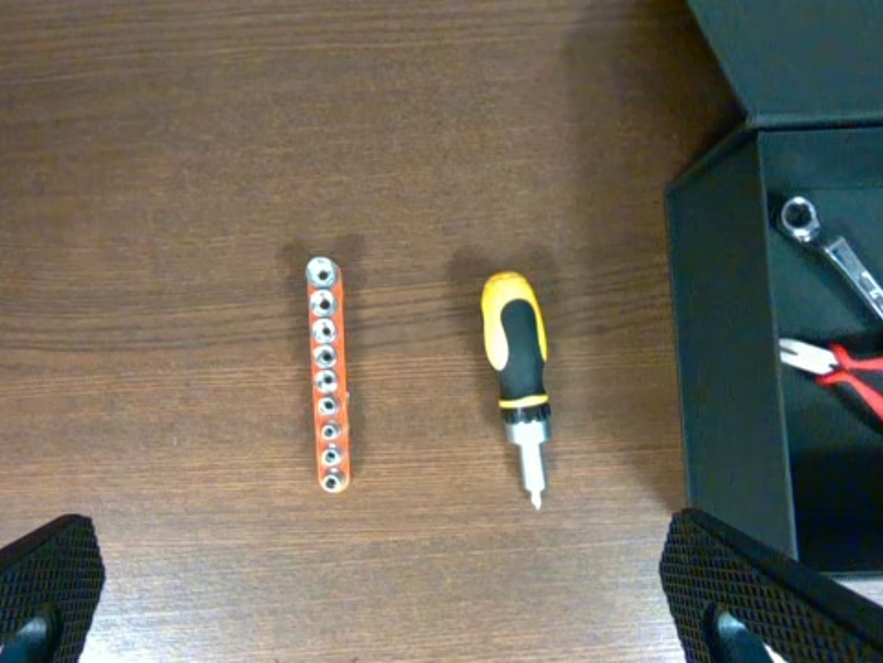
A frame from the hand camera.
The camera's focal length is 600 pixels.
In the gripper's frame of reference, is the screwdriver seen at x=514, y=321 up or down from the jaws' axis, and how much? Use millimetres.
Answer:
Down by 50 millimeters
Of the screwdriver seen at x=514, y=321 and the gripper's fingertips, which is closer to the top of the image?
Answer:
The screwdriver seen at x=514, y=321
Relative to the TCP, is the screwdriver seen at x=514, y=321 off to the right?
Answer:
Yes
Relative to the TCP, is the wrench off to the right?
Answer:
Yes
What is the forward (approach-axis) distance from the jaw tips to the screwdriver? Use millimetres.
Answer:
Approx. 192 millimeters
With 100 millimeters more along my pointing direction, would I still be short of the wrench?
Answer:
Yes
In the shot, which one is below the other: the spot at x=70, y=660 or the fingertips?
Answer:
The spot at x=70, y=660
